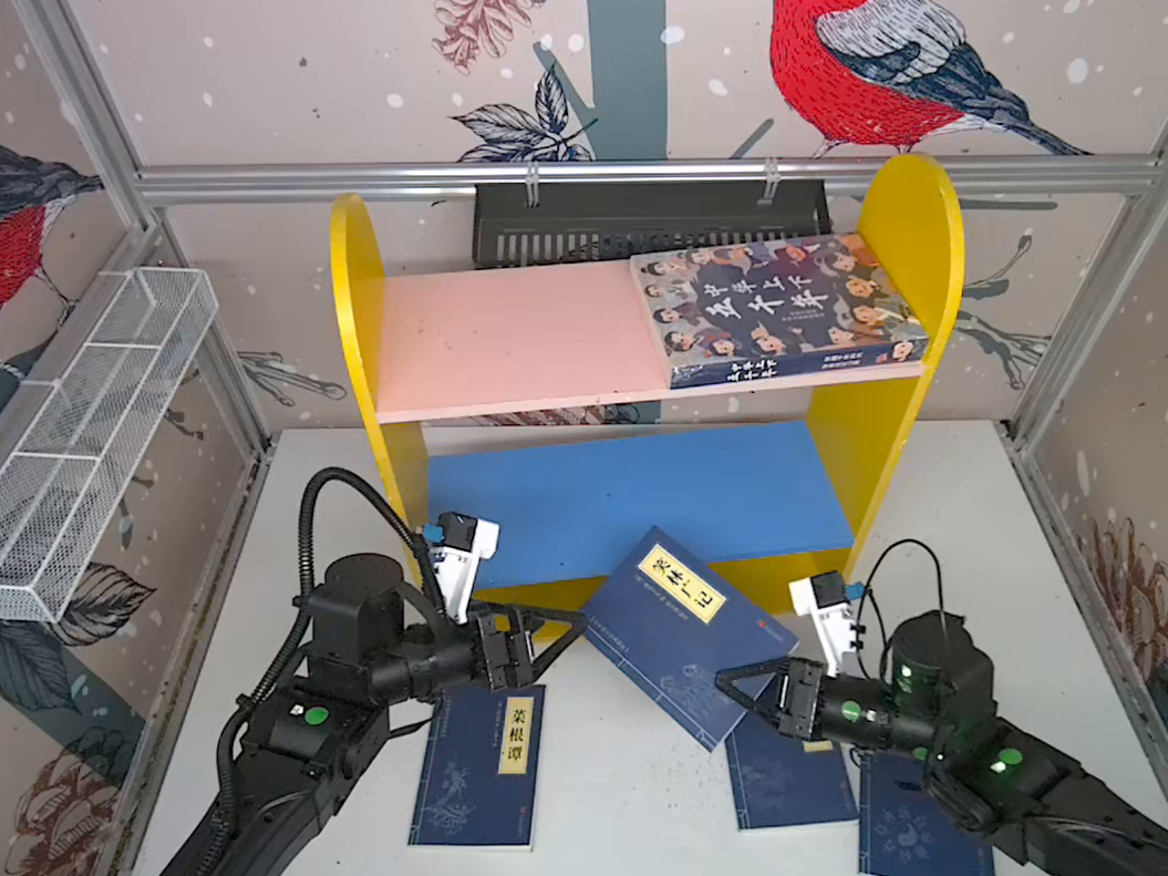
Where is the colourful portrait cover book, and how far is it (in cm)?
(794, 307), 73.4 cm
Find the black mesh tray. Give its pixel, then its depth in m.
(567, 224), 0.962 m
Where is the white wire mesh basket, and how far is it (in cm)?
(28, 540), 71.5 cm
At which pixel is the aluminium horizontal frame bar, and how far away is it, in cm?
(670, 181), 95.8 cm
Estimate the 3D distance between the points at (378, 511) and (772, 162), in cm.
60.7
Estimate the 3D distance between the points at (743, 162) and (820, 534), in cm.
44.8
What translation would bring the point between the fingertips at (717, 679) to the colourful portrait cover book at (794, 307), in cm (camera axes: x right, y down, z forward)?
6.8, -34.2, -1.0
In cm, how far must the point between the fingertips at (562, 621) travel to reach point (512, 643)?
10.0
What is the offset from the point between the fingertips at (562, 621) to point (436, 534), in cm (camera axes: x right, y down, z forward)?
-10.4, -8.2, -5.8
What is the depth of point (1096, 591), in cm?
109.8
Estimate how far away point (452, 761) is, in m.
0.890
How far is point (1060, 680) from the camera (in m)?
0.970
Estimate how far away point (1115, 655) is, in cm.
104.0
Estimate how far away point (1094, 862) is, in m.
0.525
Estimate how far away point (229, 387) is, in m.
1.164
